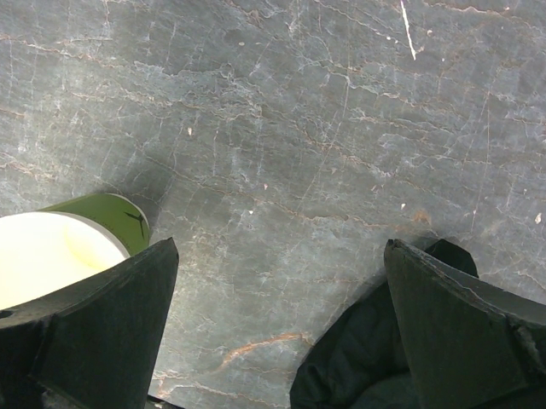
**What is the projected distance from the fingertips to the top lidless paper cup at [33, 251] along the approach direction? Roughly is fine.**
3 cm ahead.

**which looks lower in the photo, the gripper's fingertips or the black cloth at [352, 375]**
The black cloth at [352, 375] is lower in the photo.

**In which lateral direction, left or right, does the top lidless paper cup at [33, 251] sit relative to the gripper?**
Easy: left.

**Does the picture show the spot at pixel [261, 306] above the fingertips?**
No.

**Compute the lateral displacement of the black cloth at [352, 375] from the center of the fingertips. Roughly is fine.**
About 6 cm to the right.

